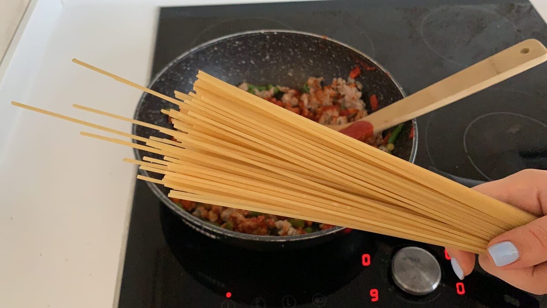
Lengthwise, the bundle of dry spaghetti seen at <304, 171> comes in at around 28.8 cm.
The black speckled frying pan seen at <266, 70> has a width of 23.5 cm.
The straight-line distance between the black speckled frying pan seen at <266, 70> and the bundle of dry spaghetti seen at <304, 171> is 23.1 cm.
